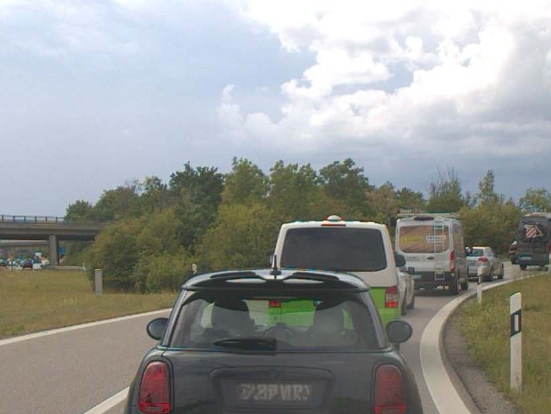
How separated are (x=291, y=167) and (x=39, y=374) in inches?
2407

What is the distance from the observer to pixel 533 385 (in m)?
12.2

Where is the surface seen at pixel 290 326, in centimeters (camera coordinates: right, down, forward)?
(11, 82, 780)

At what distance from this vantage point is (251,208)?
220ft

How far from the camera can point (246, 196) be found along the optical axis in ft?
243

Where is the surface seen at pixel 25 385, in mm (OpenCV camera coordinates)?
(-2904, 1975, 12548)

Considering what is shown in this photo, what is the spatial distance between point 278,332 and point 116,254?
2103 inches

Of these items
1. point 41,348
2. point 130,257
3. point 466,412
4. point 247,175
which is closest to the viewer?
point 466,412

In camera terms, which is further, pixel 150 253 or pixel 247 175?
pixel 247 175

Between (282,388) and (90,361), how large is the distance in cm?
980

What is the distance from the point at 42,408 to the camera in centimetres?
1062

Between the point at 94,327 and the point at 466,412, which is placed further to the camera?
the point at 94,327

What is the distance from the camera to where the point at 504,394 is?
12293 millimetres

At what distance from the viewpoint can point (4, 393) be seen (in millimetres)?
11814

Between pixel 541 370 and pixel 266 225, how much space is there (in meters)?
46.1

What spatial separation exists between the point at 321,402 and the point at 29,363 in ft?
32.5

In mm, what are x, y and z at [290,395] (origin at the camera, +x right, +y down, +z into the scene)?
(79, 950, 5711)

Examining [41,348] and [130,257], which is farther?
[130,257]

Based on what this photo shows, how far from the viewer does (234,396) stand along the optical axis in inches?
224

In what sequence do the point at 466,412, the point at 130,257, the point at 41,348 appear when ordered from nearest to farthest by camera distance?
1. the point at 466,412
2. the point at 41,348
3. the point at 130,257

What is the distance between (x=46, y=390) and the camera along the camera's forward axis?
1216cm

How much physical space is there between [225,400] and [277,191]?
2727 inches

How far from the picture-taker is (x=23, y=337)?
18.8 metres
